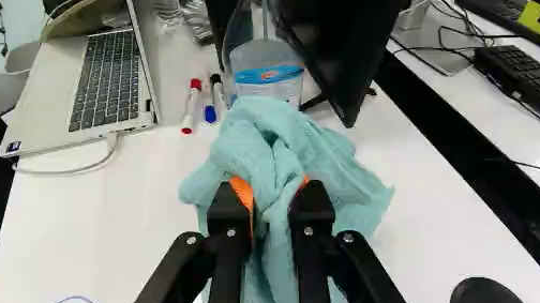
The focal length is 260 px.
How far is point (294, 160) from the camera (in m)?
0.15
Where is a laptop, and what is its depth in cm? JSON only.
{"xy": [88, 85], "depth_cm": 45.9}
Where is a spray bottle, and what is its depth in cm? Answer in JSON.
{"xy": [263, 65], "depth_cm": 32.3}
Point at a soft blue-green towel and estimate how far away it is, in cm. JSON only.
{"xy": [269, 146], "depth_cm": 15.3}
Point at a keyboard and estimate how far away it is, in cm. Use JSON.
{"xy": [105, 101], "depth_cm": 43.4}
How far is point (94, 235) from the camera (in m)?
0.31
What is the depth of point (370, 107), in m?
0.45
